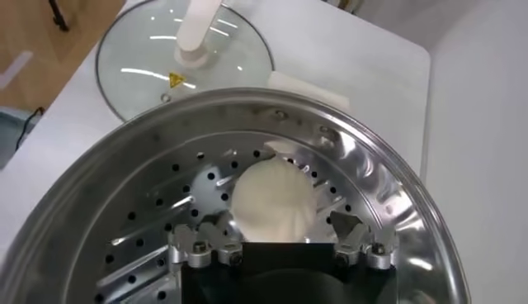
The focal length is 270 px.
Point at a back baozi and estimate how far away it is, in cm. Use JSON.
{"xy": [272, 200], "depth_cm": 22.1}
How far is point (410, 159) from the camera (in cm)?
48.5
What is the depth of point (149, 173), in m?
0.237
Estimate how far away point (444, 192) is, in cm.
39.6
